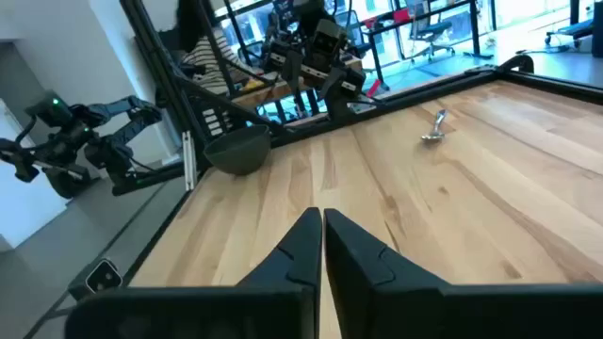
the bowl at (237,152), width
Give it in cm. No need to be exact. 13
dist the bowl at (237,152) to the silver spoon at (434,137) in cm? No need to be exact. 37
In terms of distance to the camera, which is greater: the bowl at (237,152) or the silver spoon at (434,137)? bowl
